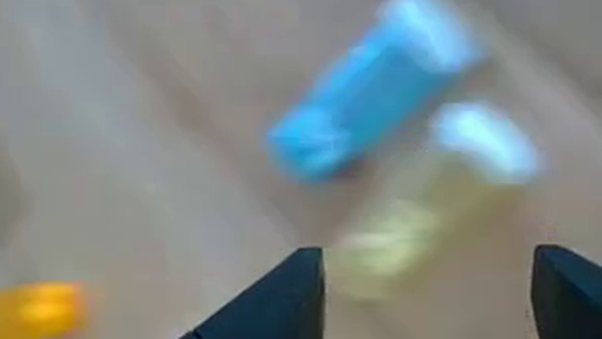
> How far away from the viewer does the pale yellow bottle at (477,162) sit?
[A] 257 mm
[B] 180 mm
[B]
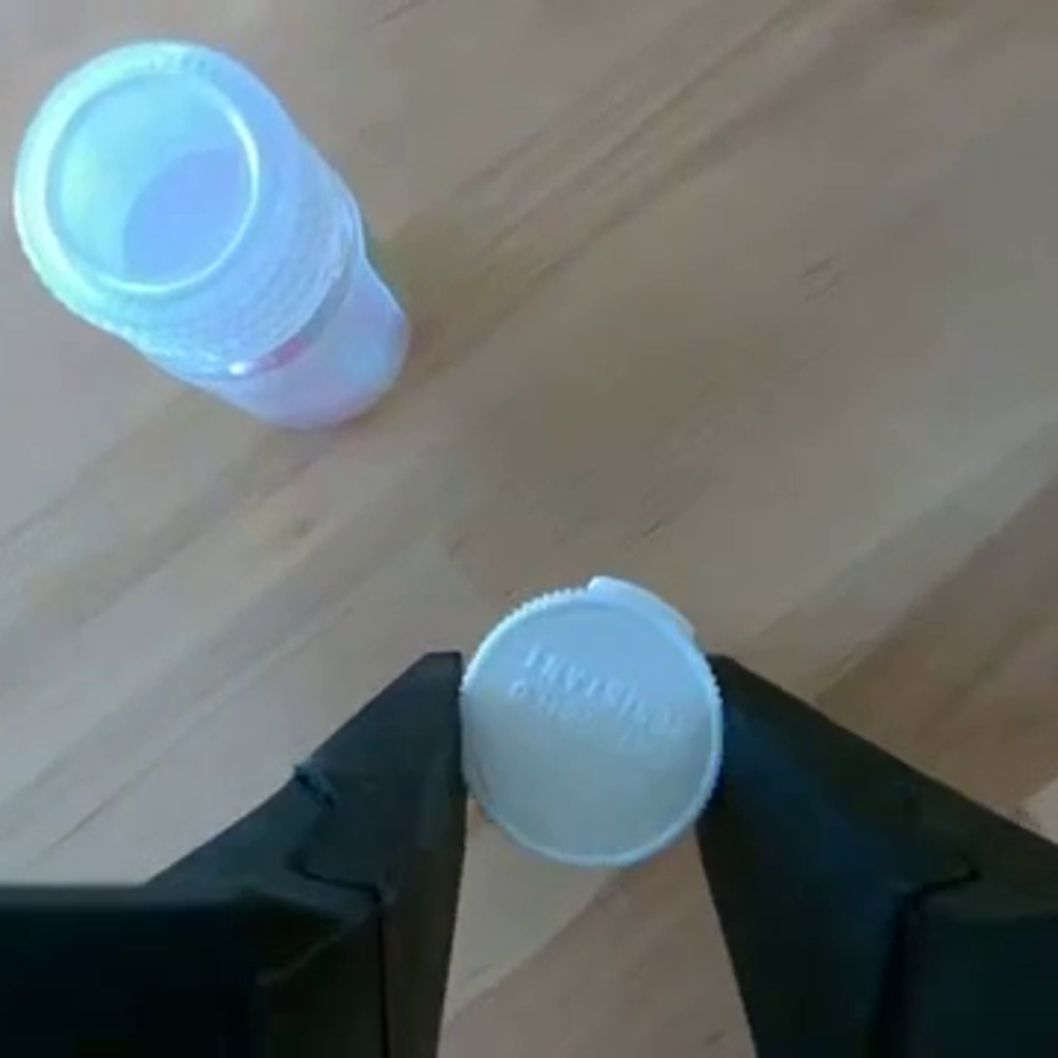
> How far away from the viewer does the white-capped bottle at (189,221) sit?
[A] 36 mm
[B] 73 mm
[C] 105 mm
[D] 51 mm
[C]
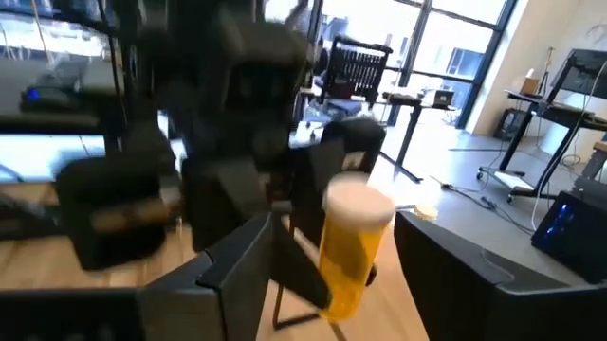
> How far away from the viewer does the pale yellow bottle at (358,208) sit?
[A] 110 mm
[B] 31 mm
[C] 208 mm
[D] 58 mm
[A]
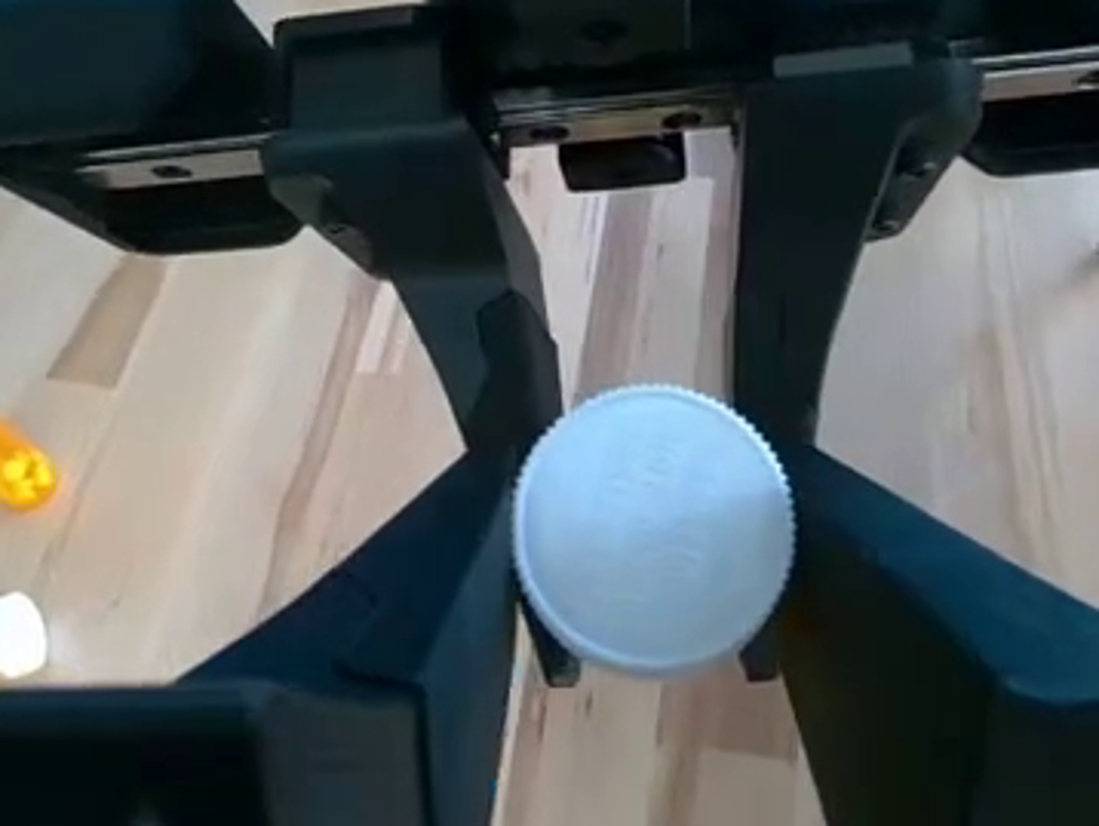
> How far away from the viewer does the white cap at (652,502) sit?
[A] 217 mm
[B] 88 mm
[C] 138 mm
[B]
